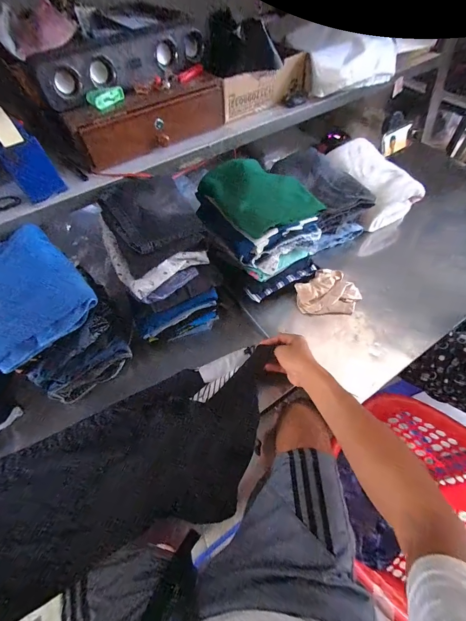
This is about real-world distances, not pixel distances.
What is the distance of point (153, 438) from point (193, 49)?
877mm

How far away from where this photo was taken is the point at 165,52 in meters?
0.61

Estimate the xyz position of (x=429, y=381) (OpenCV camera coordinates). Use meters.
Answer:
(0.453, 0.164, 0.641)

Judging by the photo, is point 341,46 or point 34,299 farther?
point 341,46

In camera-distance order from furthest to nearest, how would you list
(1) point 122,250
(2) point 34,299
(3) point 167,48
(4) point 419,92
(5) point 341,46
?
(4) point 419,92 → (5) point 341,46 → (3) point 167,48 → (1) point 122,250 → (2) point 34,299

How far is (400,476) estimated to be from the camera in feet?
1.16

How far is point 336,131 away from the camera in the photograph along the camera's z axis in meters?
1.17

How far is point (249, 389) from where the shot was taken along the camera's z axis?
0.59 metres

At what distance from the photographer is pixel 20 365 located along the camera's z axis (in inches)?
19.37

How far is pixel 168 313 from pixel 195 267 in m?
0.13

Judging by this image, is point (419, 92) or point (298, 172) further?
point (419, 92)

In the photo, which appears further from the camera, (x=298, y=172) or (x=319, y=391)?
(x=298, y=172)

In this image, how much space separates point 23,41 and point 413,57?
3.694 feet

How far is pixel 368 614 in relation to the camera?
1.283 ft

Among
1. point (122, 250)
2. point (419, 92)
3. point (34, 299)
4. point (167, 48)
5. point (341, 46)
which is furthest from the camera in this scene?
point (419, 92)

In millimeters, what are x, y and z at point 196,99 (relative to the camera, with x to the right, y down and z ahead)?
(-83, -479, 631)

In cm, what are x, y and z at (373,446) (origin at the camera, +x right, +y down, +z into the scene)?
(20.0, 19.3, 39.5)

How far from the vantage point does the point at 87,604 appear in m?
0.43

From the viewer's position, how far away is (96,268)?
30.21 inches

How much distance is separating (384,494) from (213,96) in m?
0.83

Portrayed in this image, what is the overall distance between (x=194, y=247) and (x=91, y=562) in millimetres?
578

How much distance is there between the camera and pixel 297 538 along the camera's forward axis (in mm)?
452

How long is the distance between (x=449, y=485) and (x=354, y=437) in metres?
0.61
